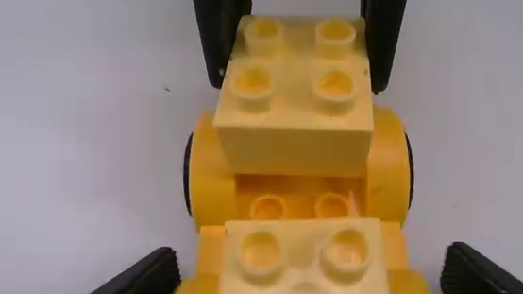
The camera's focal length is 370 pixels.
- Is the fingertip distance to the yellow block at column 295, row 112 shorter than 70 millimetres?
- yes
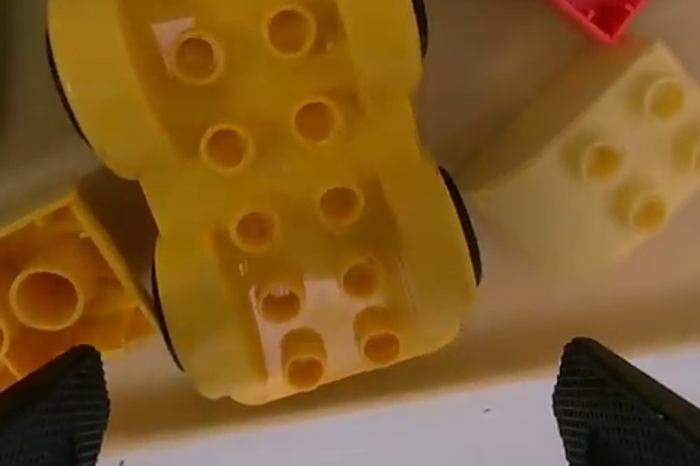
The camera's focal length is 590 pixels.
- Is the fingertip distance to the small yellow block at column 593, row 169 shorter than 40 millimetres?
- no
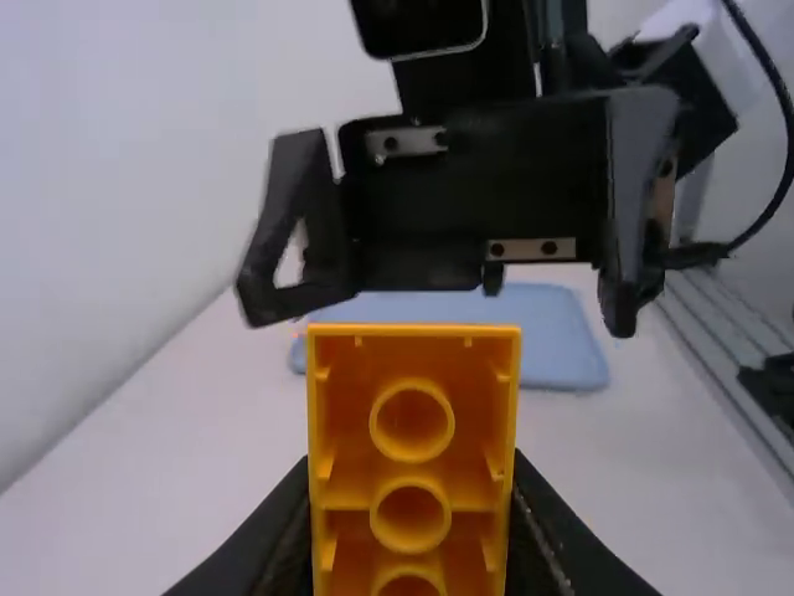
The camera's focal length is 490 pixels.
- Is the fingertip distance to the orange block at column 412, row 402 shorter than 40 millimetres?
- yes
